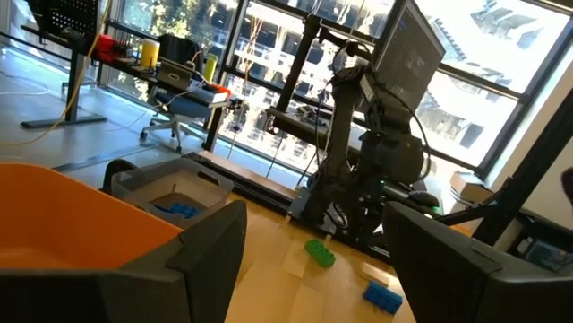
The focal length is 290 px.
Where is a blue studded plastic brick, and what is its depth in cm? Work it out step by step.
Position in the image: (382, 297)
Opposite edges: (366, 289), (399, 306)
Size in pixels = sqrt((399 - 366)^2 + (306 - 289)^2) = 37 px
Real size ≈ 6.5 cm
Depth = focal length * real size / size in pixels = 290 * 6.5 / 37 = 50.9 cm
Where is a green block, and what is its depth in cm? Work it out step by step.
Position in the image: (315, 248)
Opposite edges: (307, 241), (332, 265)
Size in pixels = sqrt((332 - 307)^2 + (265 - 241)^2) = 35 px
Real size ≈ 7.1 cm
Depth = focal length * real size / size in pixels = 290 * 7.1 / 35 = 58.8 cm
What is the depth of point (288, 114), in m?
1.220
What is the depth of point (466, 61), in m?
3.111
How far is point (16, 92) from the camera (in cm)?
286.4
